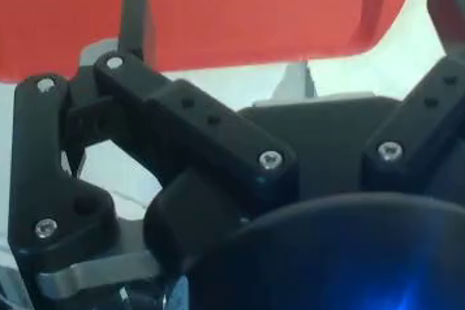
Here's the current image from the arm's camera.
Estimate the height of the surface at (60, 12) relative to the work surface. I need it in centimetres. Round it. 0 cm
